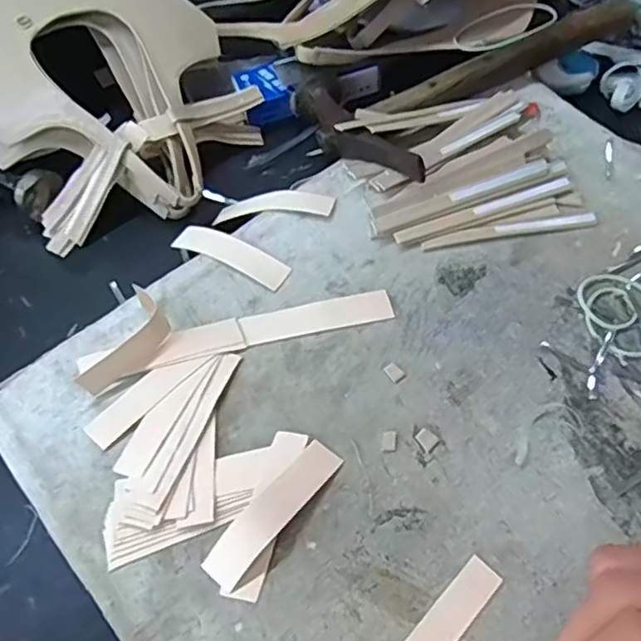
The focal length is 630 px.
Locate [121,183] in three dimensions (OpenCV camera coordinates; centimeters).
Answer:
(-13.6, -9.4, 43.2)

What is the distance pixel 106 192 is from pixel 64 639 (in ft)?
0.875

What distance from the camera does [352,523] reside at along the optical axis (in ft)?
0.974

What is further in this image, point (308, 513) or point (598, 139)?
point (598, 139)

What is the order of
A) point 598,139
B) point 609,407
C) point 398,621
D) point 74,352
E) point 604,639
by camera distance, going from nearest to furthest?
point 604,639 < point 398,621 < point 609,407 < point 74,352 < point 598,139

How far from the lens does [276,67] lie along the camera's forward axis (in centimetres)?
45.9

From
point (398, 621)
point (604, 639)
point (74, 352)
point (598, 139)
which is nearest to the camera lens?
point (604, 639)

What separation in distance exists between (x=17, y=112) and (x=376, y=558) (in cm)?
35.7

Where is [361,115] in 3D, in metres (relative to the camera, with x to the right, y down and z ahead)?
(0.027, -0.132, 0.406)

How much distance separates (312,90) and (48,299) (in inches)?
9.06

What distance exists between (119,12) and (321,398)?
1.045ft

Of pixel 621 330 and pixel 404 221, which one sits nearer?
pixel 621 330

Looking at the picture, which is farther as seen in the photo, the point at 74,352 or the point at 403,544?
the point at 74,352

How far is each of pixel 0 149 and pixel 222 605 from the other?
0.328m

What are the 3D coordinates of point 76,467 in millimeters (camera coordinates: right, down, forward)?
(-123, 74, 319)

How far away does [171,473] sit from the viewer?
1.002 feet

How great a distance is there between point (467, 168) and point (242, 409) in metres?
0.197

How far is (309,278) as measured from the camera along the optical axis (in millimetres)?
368

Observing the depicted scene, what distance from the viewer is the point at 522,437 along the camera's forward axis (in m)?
0.312

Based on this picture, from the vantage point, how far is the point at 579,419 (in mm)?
314

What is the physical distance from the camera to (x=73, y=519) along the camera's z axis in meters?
0.306

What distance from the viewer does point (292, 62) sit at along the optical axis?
45.5 centimetres

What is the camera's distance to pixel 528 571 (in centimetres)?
28.1
